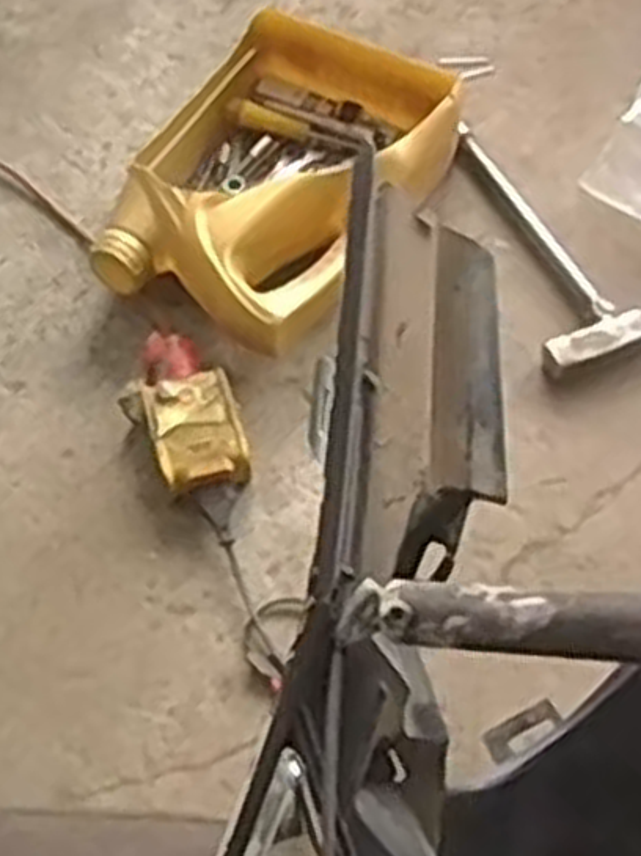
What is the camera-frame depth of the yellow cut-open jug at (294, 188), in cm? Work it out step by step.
Opposite edges: (346, 33), (120, 296)
True size across the view: about 28.9 cm
Apparent size = sqrt((346 - 120)^2 + (296 - 33)^2) = 347 px
Focal length: about 1190 px
Distance from the camera = focal length * true size / apparent size = 1190 * 28.9 / 347 = 99.1 cm
